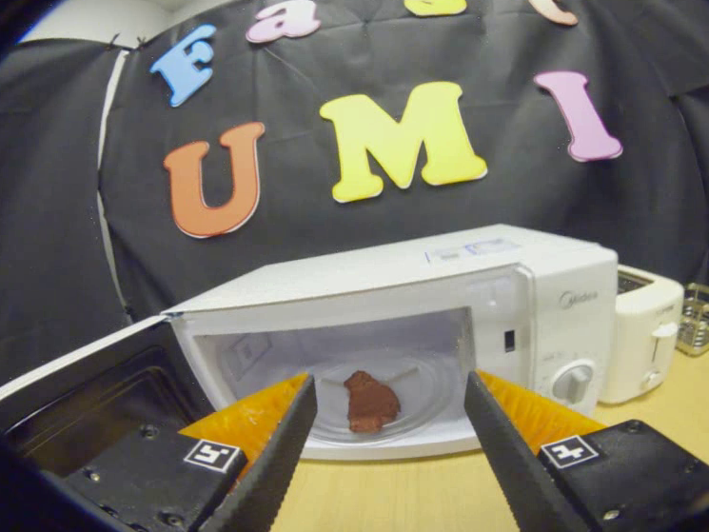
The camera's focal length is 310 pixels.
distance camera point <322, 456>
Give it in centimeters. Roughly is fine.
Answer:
About 31 centimeters
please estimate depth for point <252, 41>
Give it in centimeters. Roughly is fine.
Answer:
About 62 centimeters
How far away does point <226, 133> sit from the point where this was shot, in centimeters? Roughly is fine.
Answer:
About 66 centimeters
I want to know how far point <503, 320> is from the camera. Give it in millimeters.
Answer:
About 236 millimeters
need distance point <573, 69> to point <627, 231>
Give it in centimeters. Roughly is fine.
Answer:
About 53 centimeters
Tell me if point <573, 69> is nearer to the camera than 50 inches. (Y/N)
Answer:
Y
